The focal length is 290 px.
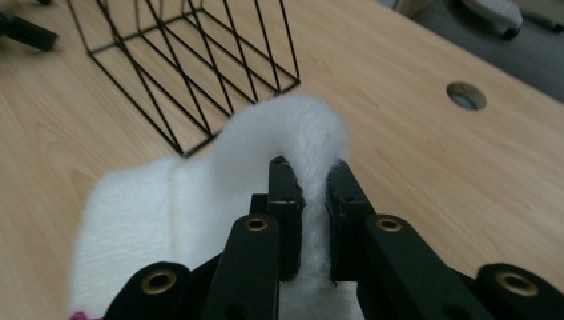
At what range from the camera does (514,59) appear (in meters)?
1.388

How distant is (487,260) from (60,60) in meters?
0.478

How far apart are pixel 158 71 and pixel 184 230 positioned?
197mm

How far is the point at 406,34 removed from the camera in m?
0.410

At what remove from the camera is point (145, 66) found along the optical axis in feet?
1.090

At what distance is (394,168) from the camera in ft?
0.934

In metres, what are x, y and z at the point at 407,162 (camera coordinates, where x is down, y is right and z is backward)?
(0.002, 0.127, -0.290)

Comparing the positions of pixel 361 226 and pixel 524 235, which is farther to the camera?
pixel 524 235

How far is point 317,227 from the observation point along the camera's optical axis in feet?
0.293

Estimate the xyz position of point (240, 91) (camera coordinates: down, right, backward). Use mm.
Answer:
(-75, -46, -319)

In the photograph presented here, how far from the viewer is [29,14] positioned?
368 mm

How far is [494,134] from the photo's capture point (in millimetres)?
320

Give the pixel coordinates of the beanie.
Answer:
(293, 132)

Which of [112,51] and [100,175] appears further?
[112,51]

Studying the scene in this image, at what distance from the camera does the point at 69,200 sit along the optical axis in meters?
0.239

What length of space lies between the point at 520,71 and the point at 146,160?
1.695 meters

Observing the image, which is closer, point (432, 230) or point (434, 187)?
point (432, 230)

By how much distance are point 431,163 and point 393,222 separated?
0.253 metres
